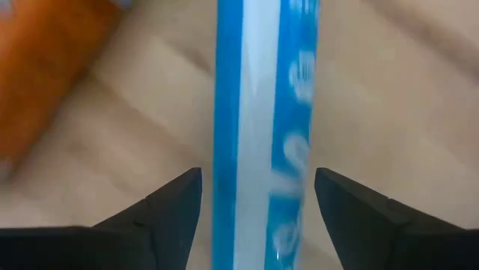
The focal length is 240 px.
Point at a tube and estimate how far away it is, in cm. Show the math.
Position in the image: (261, 135)
Edge pixels: (214, 133), (310, 136)
Apparent size = √((310 - 214)² + (136 - 133)²) = 96 px
Actual size ≈ 4.0 cm
Depth = focal length × actual size / apparent size = 240 × 4.0 / 96 = 10.0 cm
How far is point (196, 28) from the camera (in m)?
0.140
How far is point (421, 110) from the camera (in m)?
0.136
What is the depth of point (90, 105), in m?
0.150
